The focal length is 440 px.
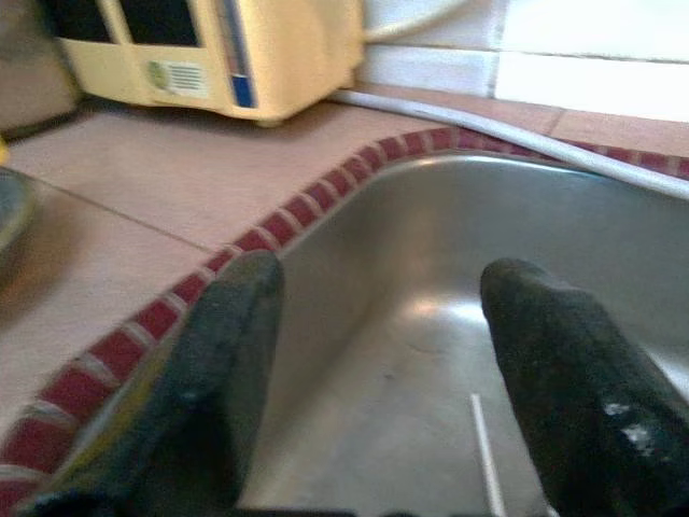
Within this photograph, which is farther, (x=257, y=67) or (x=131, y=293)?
(x=257, y=67)

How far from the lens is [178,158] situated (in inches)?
11.70

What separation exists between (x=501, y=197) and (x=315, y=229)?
0.453 ft

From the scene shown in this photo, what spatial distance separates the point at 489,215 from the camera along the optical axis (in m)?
0.308

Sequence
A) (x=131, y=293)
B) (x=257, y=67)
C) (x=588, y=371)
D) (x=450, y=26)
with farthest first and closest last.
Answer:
(x=450, y=26) > (x=257, y=67) > (x=131, y=293) > (x=588, y=371)

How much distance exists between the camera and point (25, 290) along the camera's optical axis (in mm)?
193

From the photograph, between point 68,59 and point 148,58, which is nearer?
point 148,58

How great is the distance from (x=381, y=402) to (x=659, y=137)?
25.7cm

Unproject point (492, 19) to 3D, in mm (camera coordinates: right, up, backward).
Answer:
(114, 177, -328)

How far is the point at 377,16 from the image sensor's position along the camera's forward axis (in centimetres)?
37.0

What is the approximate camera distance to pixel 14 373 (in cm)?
15.6

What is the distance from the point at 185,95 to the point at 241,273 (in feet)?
0.858

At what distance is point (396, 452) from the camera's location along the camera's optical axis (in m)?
0.280

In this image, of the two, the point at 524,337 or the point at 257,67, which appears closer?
the point at 524,337

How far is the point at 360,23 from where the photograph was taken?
14.27 inches

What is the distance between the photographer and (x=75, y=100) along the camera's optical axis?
0.369 m

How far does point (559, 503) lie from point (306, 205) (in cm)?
19.5

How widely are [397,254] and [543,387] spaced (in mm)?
244

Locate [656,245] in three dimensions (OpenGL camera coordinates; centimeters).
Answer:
(19.0, 0.5, -26.0)

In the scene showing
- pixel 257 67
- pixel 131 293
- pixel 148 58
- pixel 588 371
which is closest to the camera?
pixel 588 371

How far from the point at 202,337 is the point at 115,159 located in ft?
0.939

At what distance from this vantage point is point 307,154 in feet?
0.959

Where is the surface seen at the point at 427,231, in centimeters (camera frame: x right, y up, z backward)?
(6.2, 1.6, -31.7)
